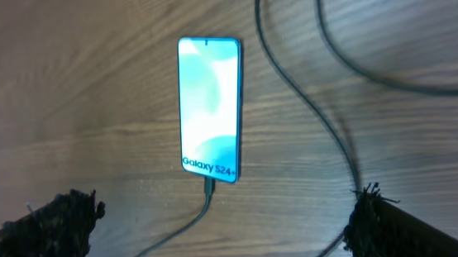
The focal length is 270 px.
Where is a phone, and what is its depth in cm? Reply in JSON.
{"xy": [210, 69], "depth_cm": 28.3}
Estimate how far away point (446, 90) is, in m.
0.20
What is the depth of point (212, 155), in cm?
30.7
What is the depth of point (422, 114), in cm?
21.5
